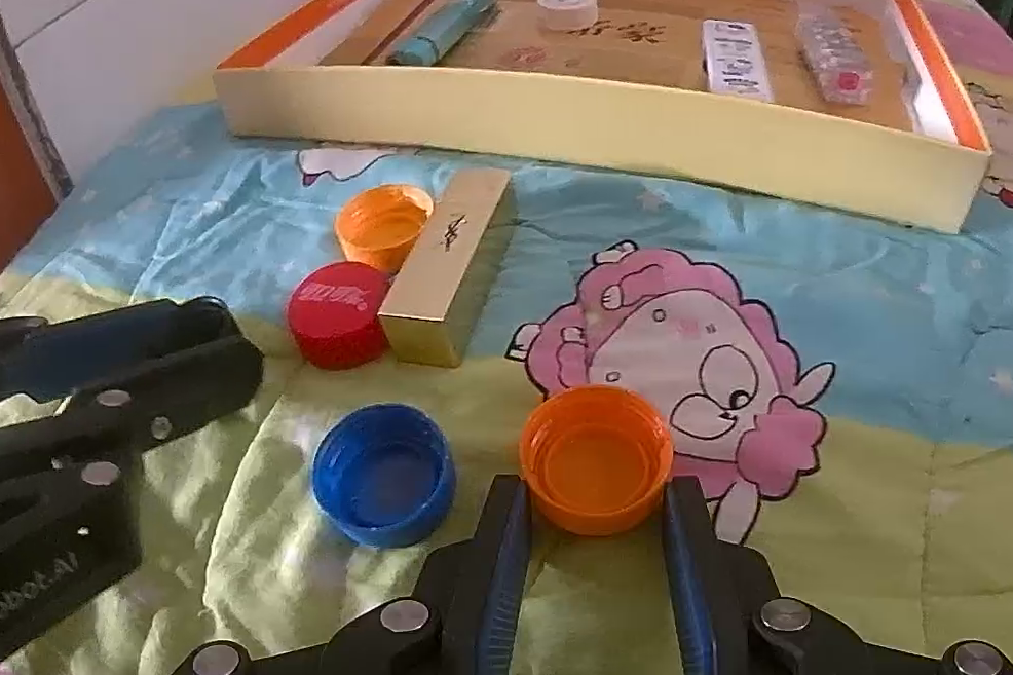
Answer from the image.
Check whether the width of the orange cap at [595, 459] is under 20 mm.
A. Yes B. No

B

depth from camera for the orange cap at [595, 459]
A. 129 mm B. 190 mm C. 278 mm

A

